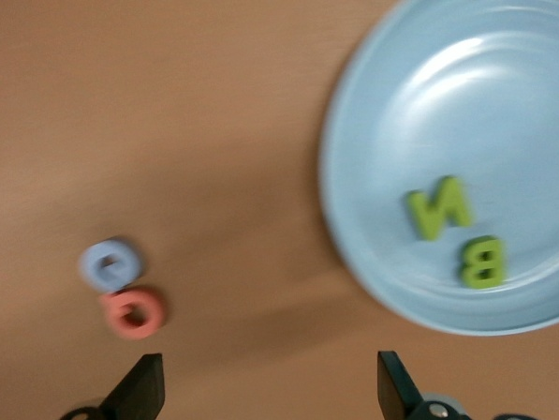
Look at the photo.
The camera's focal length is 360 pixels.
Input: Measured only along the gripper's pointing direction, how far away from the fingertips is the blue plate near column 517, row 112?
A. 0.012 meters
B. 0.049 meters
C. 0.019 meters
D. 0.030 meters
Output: B
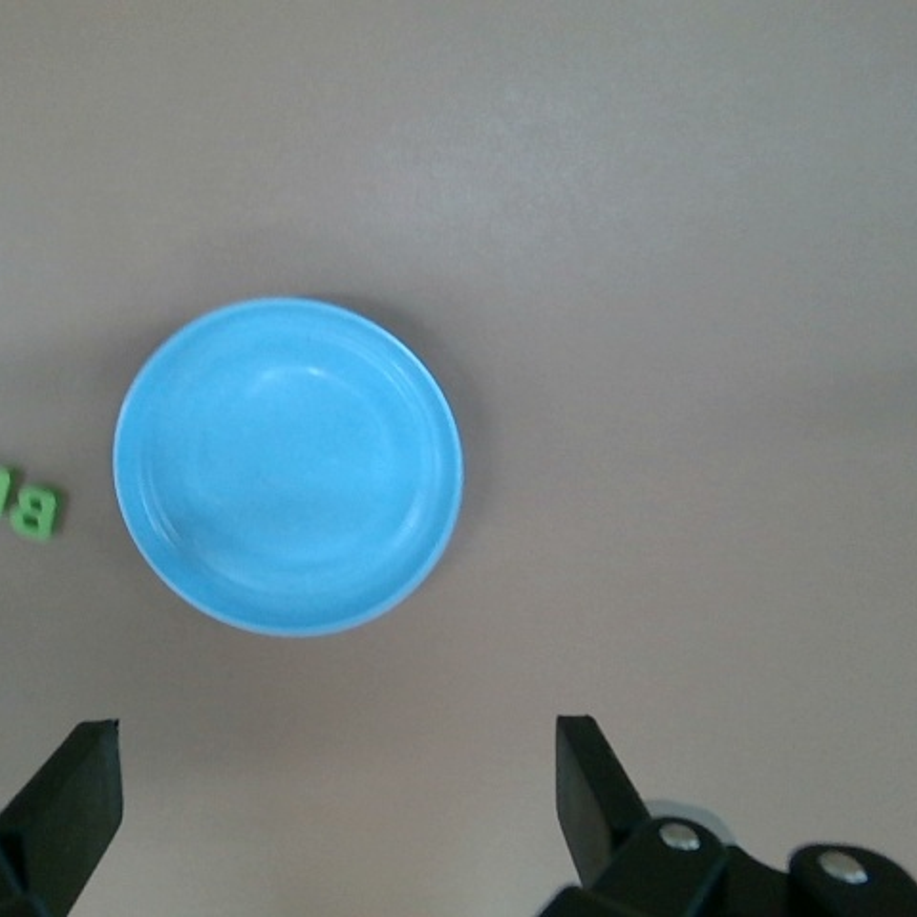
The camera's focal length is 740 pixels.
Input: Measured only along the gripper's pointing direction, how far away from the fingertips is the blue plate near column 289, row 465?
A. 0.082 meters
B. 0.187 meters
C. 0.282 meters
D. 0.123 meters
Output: C
